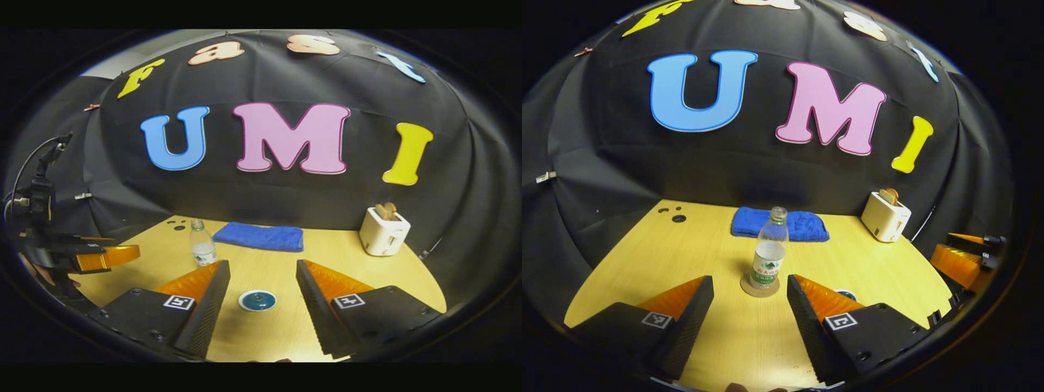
the spot at (699, 307) or the spot at (816, 202) nearer to camera

the spot at (699, 307)

How far off is the spot at (815, 150) from whoever took this picture?

52.7 cm

distance camera the spot at (857, 184)

64.5 cm

What's the camera depth reading for the spot at (758, 173)?

54.7 cm

What is the distance between the camera and the spot at (611, 253)?

28.0 cm

Report the point-to-point distance between the spot at (815, 150) and the spot at (699, 307).

53.0 cm

